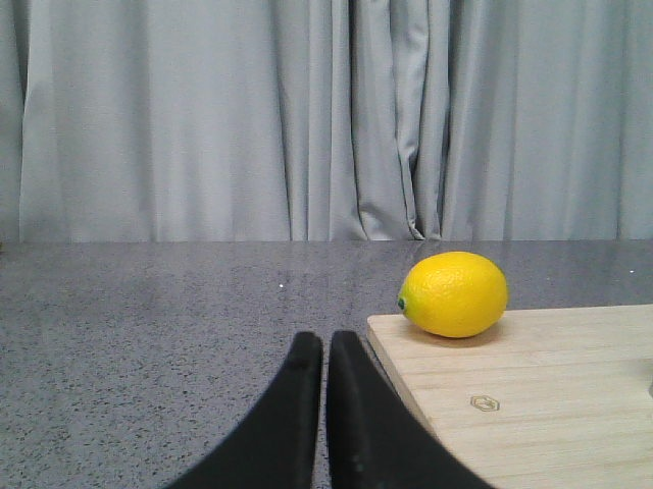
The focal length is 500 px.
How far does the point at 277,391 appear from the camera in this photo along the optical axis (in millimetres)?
86

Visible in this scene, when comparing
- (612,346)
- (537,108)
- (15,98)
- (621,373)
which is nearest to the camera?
(621,373)

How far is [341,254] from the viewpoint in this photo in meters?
0.69

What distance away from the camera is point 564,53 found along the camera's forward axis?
0.76 meters

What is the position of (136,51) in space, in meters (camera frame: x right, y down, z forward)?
(-0.260, -0.235, 0.691)

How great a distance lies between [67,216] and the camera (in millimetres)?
707

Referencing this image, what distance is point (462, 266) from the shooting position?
0.38 m

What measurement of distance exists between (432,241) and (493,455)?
0.52 meters

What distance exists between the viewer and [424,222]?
0.77 meters

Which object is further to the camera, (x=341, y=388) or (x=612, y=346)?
(x=612, y=346)

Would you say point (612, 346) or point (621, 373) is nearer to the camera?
point (621, 373)

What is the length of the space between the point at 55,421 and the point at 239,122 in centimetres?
47.6

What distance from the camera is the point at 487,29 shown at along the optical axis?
0.71 metres

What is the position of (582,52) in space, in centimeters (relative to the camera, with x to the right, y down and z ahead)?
(37.5, -25.2, 74.8)

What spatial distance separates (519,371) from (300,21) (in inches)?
21.56

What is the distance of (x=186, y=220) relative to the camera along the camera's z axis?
741mm

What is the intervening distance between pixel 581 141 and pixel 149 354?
0.68 m
